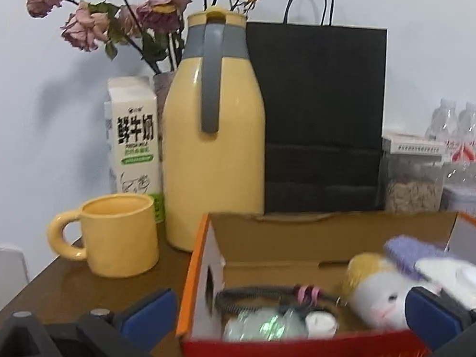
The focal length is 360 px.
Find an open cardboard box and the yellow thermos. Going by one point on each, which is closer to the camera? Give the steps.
Open cardboard box: at (294, 356), depth: about 19.2 cm
Yellow thermos: at (213, 160), depth: about 41.6 cm
Depths: 19.2 < 41.6
Answer: open cardboard box
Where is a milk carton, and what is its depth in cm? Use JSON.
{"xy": [133, 141], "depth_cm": 49.1}
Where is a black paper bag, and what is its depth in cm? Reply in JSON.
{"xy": [323, 121], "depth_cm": 55.7}
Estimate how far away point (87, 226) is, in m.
0.35
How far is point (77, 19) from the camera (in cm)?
37.3
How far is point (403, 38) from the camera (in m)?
0.62
